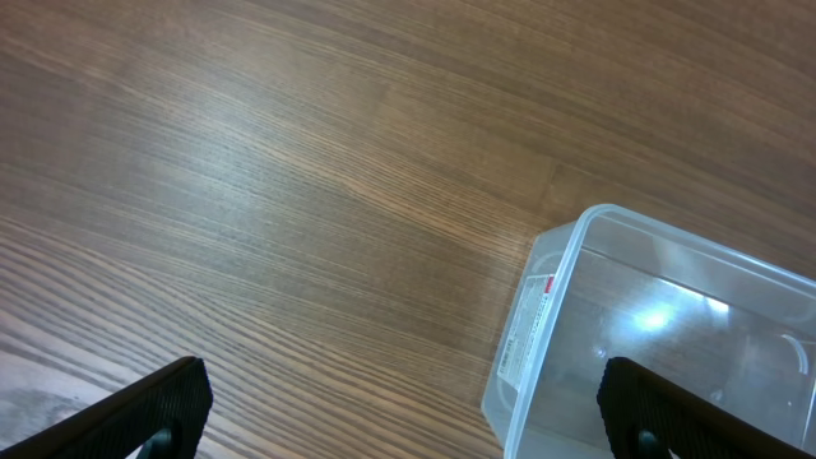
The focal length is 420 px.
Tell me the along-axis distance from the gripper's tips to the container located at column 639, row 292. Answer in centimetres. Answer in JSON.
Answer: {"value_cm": 23.3}
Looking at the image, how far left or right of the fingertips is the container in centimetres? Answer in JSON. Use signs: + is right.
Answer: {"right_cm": 20.4}
